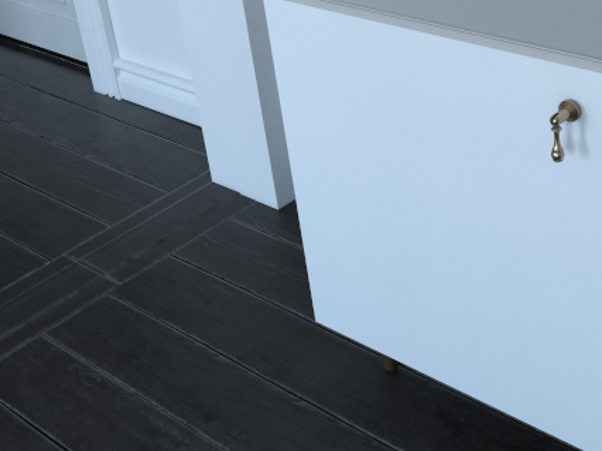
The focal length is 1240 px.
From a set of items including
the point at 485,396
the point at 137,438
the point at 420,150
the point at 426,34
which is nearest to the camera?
the point at 426,34

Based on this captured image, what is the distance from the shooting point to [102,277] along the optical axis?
2.63 metres

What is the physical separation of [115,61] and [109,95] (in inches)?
4.8

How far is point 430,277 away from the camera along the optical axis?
1.91 m

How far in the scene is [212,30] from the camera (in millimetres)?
2634

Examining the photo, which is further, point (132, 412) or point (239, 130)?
point (239, 130)

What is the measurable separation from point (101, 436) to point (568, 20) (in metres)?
6.15

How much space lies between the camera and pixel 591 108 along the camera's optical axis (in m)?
1.53

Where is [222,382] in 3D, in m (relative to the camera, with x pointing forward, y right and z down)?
(2.28, -0.14, 0.28)

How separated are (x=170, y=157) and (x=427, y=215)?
1.33 m

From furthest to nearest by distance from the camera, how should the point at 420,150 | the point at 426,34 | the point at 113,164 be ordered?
the point at 113,164, the point at 420,150, the point at 426,34

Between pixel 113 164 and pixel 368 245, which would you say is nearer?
pixel 368 245

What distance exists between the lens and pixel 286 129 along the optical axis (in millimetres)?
1992

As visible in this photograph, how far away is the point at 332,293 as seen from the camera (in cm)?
211

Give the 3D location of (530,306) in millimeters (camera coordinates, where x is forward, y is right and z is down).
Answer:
(1776, 319, 111)

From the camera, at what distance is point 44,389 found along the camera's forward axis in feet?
7.64

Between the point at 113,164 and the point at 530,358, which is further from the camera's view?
the point at 113,164

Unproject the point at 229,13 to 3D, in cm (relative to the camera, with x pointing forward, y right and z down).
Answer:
(256, -15, -44)

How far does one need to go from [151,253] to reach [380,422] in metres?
0.76

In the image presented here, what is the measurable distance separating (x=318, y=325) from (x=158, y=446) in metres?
0.41

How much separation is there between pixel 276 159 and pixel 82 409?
0.74 m

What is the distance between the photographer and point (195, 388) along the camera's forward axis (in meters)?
2.27

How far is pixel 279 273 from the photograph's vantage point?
2.55 meters
